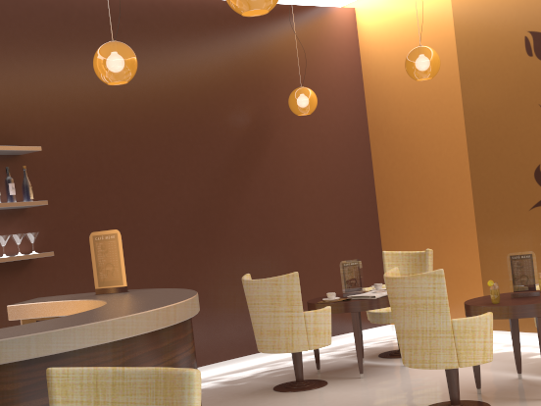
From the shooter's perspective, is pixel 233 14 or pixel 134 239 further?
pixel 233 14

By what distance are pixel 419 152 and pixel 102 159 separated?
349cm

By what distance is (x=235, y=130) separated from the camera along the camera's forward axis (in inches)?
358

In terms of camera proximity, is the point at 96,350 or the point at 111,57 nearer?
the point at 96,350

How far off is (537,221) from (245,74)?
334cm

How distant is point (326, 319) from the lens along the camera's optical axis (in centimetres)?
730

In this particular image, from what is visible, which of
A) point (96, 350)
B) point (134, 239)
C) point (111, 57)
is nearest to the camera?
point (96, 350)

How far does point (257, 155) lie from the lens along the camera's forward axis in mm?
9243

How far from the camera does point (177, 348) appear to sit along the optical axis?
4.38 metres

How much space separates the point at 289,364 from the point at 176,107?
9.21 ft

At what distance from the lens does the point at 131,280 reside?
808 cm

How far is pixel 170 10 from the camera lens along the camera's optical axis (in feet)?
28.6

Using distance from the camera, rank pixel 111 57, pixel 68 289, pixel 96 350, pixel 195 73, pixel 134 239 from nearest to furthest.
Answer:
pixel 96 350 → pixel 111 57 → pixel 68 289 → pixel 134 239 → pixel 195 73

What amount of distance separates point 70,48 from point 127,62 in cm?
221

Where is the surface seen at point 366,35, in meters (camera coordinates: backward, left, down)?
(-10.05, -1.09, -1.91)

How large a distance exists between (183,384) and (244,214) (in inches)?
253

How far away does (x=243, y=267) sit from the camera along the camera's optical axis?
901 centimetres

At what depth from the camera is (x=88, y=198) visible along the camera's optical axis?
7.81 metres

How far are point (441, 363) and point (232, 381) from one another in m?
2.85

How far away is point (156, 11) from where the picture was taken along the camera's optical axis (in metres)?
8.60

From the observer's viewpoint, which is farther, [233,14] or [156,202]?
[233,14]

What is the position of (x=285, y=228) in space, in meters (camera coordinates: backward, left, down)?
(-9.39, -0.16, 0.28)

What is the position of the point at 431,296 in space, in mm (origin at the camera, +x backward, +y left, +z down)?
(-5679, -1056, 614)
